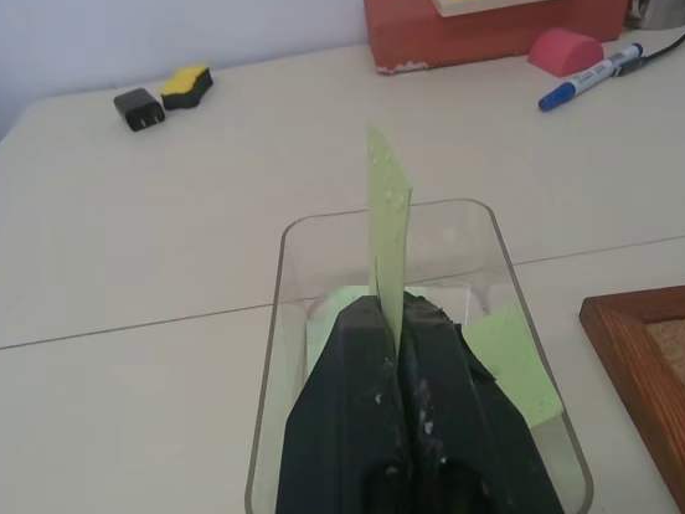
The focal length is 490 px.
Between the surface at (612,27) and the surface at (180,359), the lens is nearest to the surface at (180,359).
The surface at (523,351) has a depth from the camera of 0.172m.
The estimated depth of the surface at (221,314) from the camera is 0.283m.
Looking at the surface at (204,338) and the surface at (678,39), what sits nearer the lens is the surface at (204,338).
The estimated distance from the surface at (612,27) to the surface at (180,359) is 0.521m.
